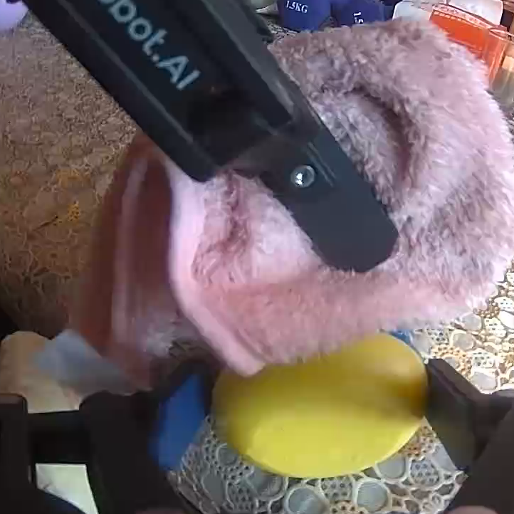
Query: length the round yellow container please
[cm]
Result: 5.1 centimeters
